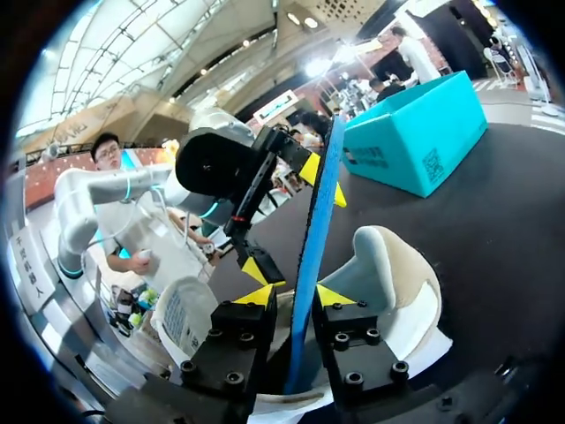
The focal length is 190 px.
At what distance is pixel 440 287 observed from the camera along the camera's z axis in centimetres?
13.2

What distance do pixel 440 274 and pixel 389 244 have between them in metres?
0.13

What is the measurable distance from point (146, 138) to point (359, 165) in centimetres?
668.1

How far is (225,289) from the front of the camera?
47.1 cm

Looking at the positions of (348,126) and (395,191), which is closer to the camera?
(395,191)

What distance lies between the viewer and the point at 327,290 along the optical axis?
0.335 feet

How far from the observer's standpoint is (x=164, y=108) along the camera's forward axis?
159.43 inches

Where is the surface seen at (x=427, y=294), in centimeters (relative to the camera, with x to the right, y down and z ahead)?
(7.1, 4.1, 7.4)

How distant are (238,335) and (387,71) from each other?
244.18 inches

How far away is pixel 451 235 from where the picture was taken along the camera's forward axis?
6.42 inches

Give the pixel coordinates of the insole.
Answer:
(310,257)

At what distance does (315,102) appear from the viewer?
543.9 centimetres

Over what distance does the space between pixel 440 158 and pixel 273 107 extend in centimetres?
684.0

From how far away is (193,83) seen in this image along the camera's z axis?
413.4 cm

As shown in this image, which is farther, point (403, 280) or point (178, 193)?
point (178, 193)

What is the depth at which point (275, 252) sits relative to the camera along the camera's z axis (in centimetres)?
46.5

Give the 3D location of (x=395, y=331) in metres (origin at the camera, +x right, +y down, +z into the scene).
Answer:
(0.049, 0.056, 0.069)

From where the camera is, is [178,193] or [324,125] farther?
[324,125]
